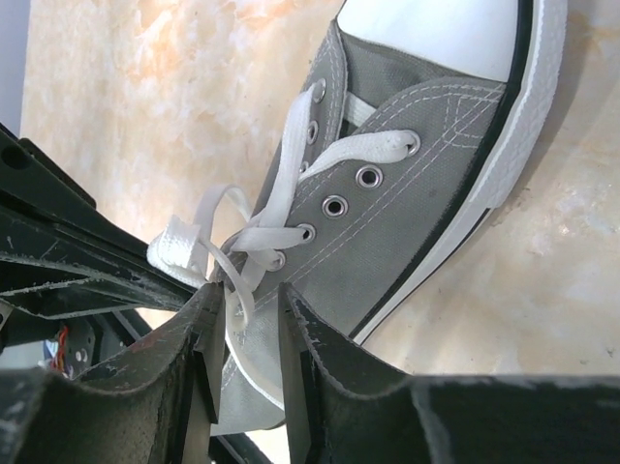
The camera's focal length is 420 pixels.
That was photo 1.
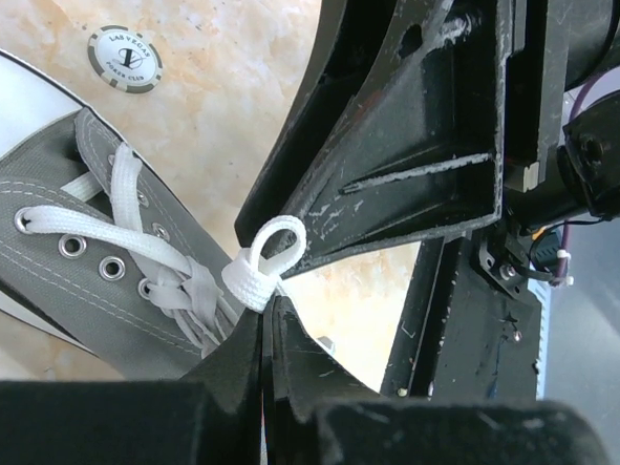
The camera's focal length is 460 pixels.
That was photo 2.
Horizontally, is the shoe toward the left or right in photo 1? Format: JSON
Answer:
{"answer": "right"}
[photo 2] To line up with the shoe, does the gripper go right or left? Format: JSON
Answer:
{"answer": "left"}
